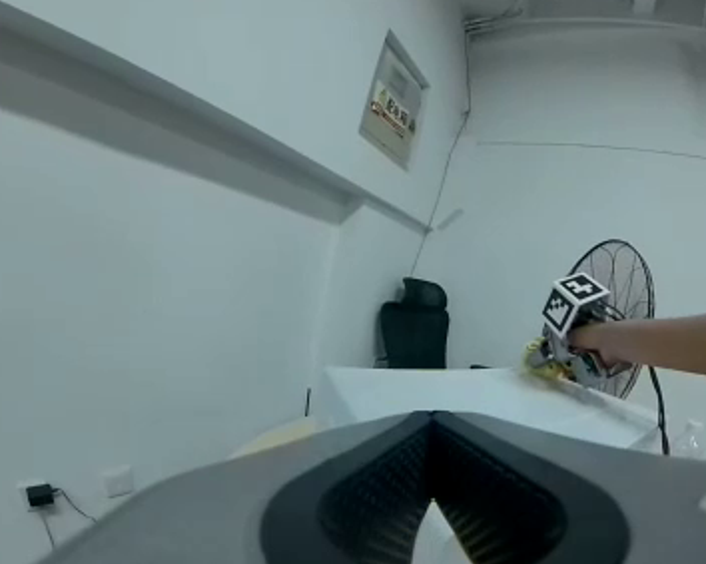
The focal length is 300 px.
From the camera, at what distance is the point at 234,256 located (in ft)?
3.396

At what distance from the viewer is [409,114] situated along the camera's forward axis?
143.2cm

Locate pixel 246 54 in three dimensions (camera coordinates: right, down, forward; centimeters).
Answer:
(-33.0, -62.9, 73.4)

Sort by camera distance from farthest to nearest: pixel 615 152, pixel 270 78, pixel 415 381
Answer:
pixel 615 152 → pixel 270 78 → pixel 415 381

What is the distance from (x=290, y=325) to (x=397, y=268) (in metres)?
0.661

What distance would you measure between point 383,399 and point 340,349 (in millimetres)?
1067

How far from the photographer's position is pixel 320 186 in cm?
124.8

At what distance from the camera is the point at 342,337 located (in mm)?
1389

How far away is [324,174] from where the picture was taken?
1.134 metres

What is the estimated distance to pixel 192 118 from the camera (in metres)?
0.813

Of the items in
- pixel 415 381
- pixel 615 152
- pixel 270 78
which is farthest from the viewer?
pixel 615 152

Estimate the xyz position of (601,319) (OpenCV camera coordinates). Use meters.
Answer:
(0.374, 0.063, 0.361)

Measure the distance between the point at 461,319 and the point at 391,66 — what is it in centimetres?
144.2

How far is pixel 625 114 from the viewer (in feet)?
3.777

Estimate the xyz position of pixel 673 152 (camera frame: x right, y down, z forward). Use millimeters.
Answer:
(1726, -731, 994)

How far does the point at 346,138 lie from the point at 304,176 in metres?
0.222

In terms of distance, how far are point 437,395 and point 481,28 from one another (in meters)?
2.433

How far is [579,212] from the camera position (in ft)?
4.374

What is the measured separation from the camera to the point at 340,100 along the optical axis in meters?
1.029

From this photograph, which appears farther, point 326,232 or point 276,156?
point 326,232

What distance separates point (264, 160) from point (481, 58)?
178.8 centimetres

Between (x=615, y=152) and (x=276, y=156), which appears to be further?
(x=615, y=152)

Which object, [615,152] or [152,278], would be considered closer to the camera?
[152,278]
